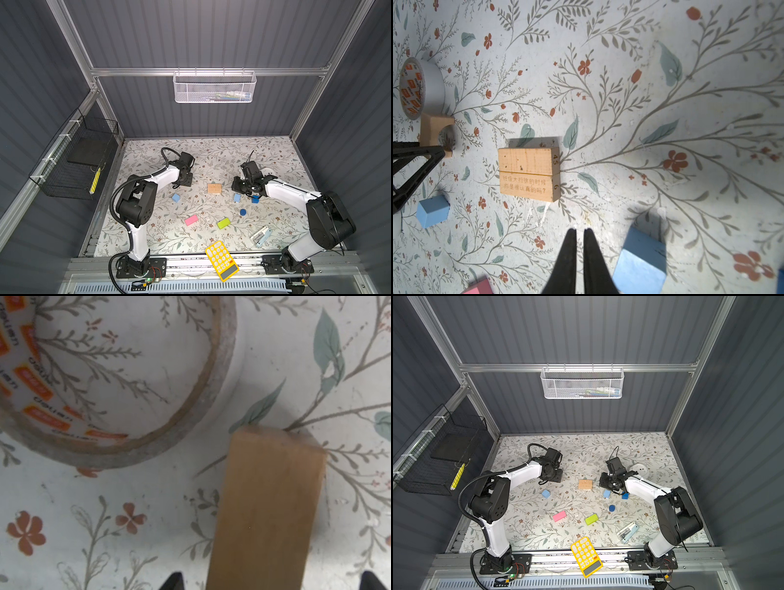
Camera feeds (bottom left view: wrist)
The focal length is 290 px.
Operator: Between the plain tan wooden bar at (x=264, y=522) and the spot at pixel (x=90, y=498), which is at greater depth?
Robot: The spot at pixel (x=90, y=498).
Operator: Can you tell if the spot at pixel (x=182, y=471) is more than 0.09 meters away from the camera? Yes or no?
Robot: Yes.
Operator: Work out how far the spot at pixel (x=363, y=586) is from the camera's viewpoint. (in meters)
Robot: 0.08 meters.
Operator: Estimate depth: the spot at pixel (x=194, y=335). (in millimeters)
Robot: 115 millimeters.
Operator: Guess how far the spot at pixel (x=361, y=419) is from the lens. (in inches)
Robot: 4 inches.
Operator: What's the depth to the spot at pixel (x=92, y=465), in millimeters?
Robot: 107 millimeters.
